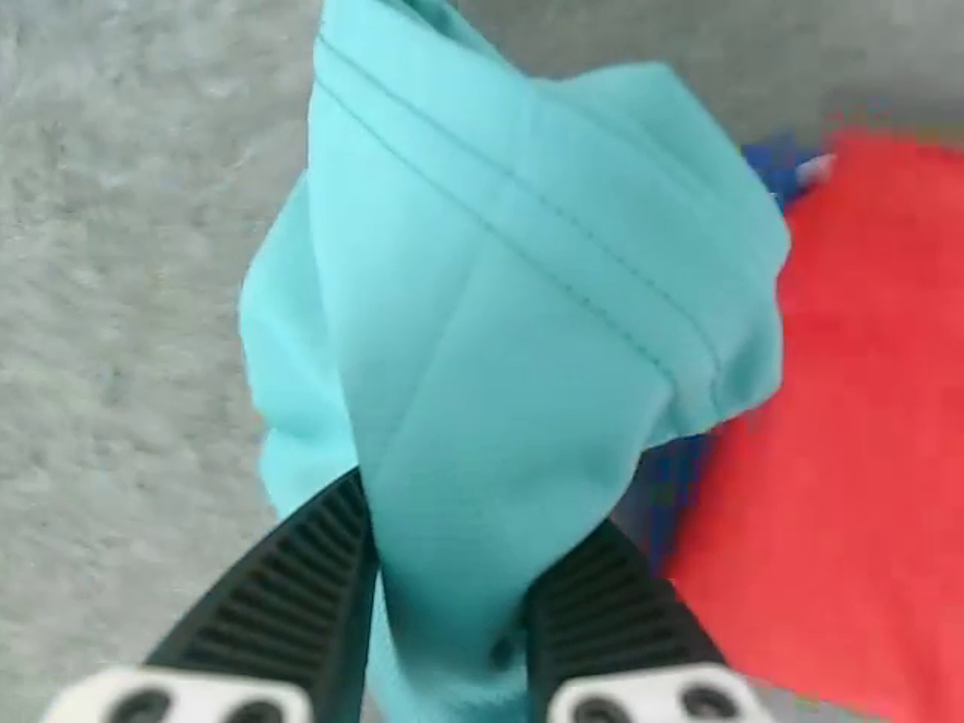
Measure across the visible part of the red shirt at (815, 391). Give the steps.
Physical span ≈ 16.3 cm
Edge pixels: (815, 184), (815, 695)
Span in the image = 695 - 184 = 511 px
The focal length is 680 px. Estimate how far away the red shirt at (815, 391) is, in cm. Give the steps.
Distance from the camera = focal length × physical span / span in the image = 680 × 16.3 / 511 = 21.7 cm
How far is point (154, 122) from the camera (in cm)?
22.3
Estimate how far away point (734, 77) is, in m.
0.22
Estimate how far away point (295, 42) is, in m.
0.22
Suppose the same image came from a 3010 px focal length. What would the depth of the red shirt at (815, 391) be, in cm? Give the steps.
Distance from the camera = focal length × physical span / span in the image = 3010 × 16.3 / 511 = 96.0 cm
